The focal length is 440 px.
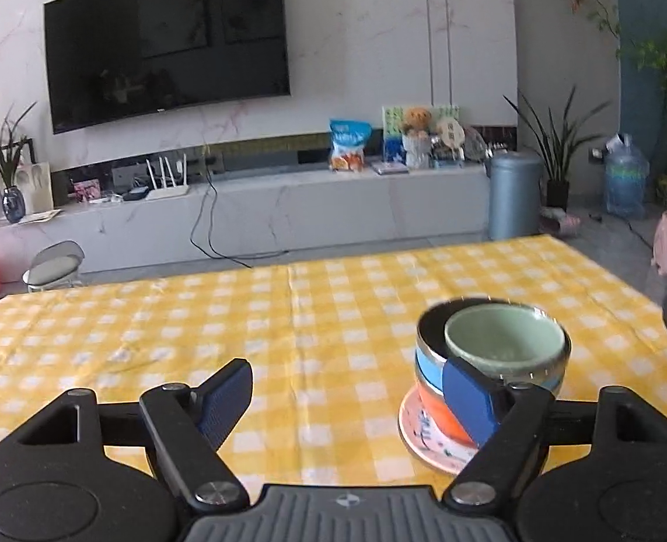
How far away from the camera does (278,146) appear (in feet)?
6.79

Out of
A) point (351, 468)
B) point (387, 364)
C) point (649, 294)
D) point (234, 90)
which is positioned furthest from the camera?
point (234, 90)

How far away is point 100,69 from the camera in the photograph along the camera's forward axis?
5.615 feet

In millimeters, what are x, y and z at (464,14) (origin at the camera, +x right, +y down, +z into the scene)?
(662, -1305, 1872)

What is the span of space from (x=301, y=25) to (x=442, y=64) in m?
0.73

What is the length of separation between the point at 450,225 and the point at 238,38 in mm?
1333

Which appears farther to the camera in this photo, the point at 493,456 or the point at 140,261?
the point at 140,261

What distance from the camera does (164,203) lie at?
184.7cm

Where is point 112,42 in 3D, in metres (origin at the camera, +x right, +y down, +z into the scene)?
(-1.058, -1.074, 1.670)

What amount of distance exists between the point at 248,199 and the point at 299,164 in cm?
37.8

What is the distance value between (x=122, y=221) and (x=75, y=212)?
27.0cm

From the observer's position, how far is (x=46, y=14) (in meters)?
1.54

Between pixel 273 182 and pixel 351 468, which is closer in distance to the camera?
pixel 351 468

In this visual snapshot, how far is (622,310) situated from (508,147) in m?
1.85

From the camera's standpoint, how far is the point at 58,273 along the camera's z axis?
57.18 inches

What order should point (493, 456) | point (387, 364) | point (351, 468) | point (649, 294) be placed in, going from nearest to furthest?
point (493, 456), point (351, 468), point (387, 364), point (649, 294)

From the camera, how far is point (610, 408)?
3.12 inches

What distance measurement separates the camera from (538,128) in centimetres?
207.8

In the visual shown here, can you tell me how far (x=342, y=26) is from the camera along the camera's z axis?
184.8cm

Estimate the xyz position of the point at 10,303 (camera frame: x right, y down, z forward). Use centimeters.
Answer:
(-65.0, 6.9, 69.9)

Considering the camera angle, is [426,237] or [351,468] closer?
[351,468]

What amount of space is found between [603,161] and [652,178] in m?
0.51

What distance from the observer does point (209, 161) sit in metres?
2.05
